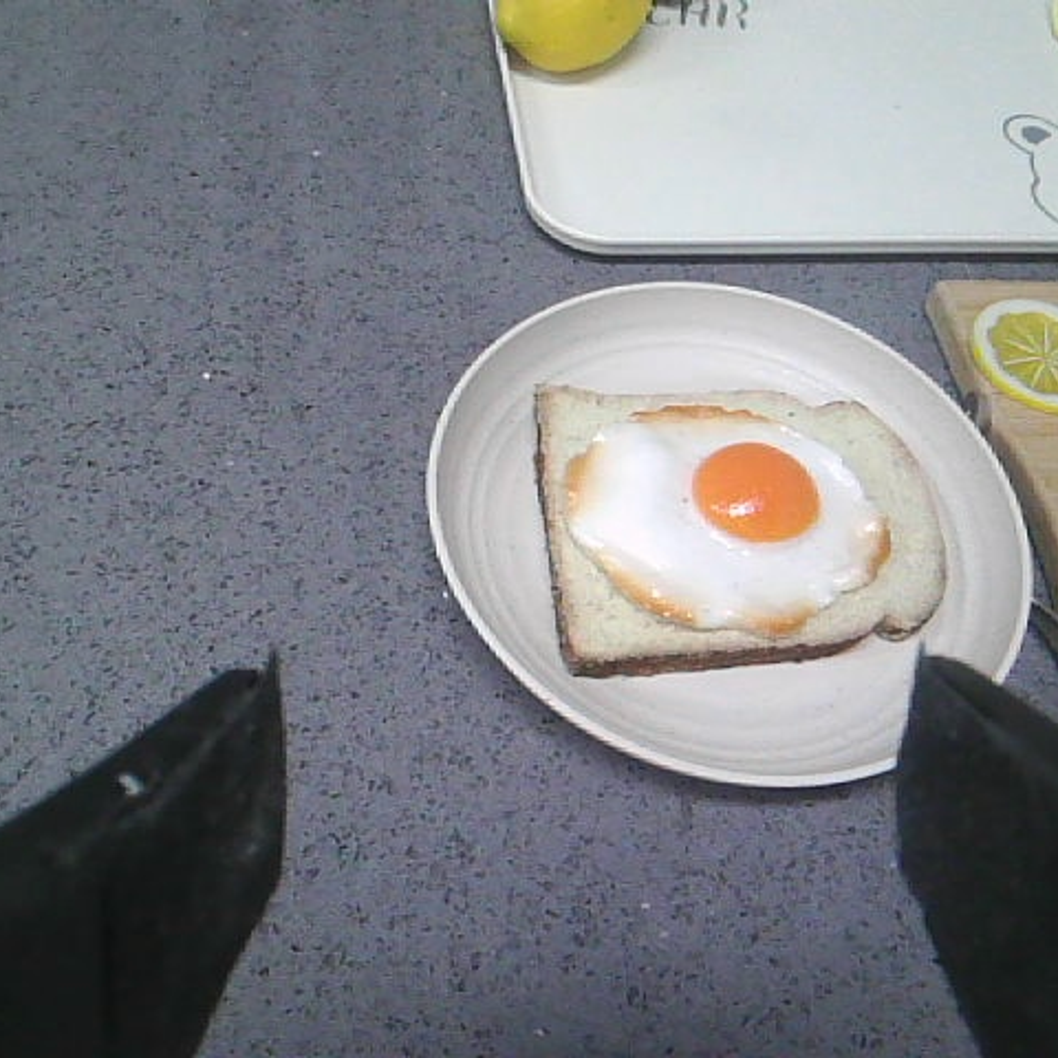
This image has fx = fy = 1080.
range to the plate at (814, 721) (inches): 13.1
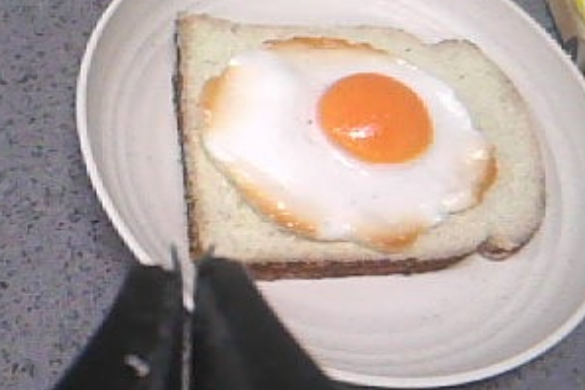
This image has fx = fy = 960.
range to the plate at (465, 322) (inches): 12.8
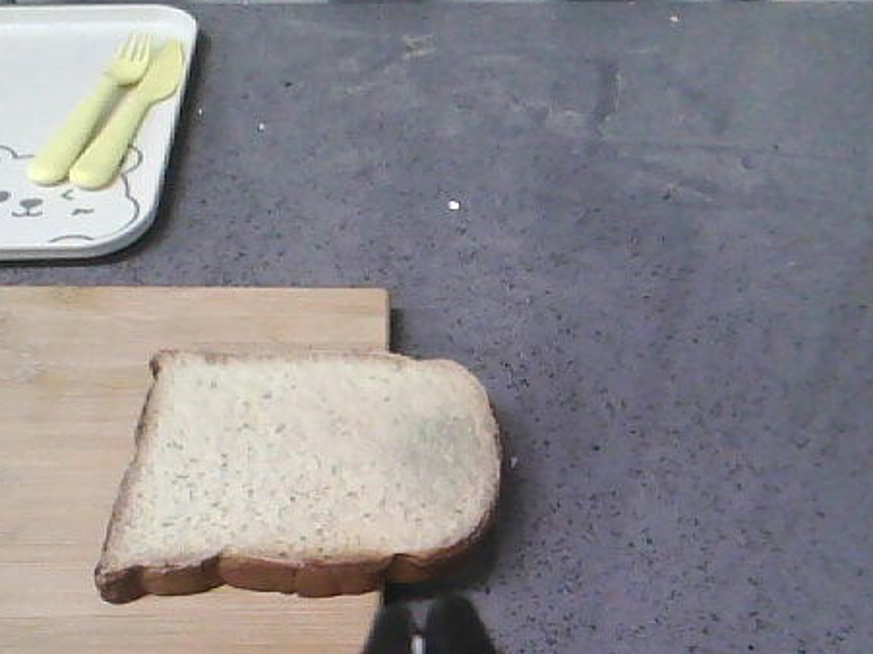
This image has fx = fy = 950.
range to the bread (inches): 13.6
